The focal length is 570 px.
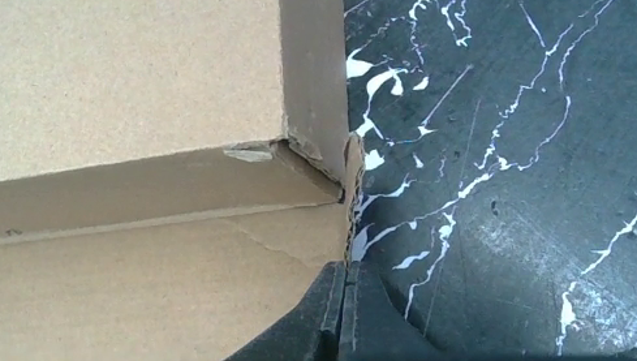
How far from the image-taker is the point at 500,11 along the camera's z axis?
0.612 feet

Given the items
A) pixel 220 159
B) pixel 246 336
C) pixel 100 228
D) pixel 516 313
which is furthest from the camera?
pixel 100 228

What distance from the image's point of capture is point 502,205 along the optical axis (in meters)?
0.17

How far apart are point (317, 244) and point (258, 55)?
7.0 centimetres

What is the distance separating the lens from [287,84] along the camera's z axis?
137 mm

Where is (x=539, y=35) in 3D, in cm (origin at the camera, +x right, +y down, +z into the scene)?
(7.3, -4.7, 18.1)

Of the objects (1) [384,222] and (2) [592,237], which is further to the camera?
(1) [384,222]

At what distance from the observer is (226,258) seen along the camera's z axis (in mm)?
192

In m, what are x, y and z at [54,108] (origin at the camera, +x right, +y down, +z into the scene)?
(-0.067, -0.018, 0.151)

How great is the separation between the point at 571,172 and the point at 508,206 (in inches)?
0.86

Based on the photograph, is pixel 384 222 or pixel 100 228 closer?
pixel 384 222

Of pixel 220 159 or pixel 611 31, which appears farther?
pixel 611 31

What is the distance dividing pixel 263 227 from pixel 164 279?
4.0 cm

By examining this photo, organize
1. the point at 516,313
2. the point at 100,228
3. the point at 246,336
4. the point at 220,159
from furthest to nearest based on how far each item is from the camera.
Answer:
the point at 100,228, the point at 246,336, the point at 516,313, the point at 220,159

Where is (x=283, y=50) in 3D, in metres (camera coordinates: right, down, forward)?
(-0.008, -0.031, 0.137)

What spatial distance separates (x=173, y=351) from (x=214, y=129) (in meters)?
0.09

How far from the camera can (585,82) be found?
17.3cm

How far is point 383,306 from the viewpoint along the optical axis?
106 mm

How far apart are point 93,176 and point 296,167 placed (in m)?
0.05

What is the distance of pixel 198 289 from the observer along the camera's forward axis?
19.3 centimetres

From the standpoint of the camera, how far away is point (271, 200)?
18.3cm

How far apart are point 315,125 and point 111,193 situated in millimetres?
63

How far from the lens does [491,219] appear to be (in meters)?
0.17
